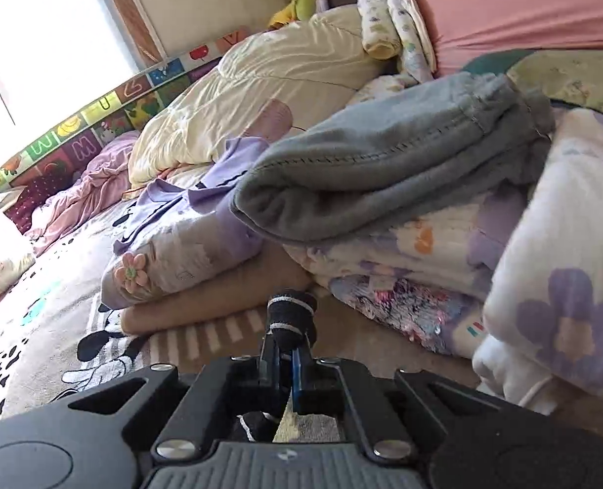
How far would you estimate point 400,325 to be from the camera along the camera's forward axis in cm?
24.4

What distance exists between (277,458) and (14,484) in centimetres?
4.5

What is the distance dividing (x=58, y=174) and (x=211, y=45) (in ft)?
3.10

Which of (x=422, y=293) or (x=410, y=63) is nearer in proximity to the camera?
(x=422, y=293)

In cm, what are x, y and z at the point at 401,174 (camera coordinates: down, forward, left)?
(-4.5, 22.9, -6.5)

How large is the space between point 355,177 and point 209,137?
0.61 metres

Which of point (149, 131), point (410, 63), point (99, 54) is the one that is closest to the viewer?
point (410, 63)

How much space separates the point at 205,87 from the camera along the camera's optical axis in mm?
883

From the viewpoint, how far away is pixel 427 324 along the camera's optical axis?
8.93 inches

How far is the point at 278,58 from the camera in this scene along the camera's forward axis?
766 mm

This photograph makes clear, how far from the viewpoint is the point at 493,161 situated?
0.20 m

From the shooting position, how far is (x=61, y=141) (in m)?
1.40

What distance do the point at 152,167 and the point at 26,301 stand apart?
1.681 feet

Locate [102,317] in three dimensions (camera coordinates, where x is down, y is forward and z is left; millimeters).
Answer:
(105, 472, 288)

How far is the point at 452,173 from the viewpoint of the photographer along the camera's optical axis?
0.21m

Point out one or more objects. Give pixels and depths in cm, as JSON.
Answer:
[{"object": "colourful letter-print barrier", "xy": [92, 120], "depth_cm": 142.1}]

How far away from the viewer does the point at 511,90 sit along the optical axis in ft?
0.60

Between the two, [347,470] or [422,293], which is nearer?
[347,470]
